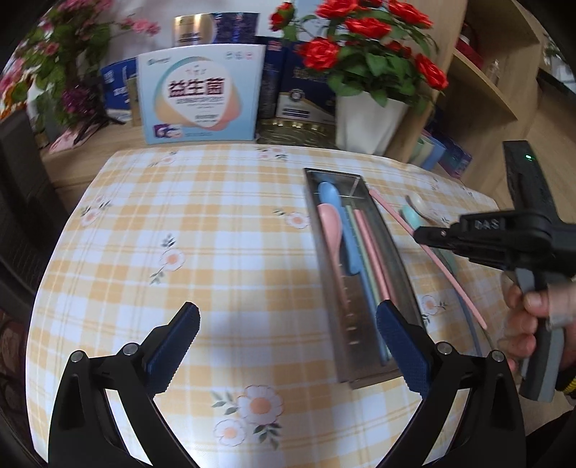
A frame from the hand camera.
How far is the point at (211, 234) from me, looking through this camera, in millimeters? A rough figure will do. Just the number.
263

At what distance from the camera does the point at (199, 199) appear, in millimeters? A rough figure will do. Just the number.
298

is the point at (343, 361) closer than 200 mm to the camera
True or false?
true

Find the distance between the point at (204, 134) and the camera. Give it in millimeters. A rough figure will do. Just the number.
454

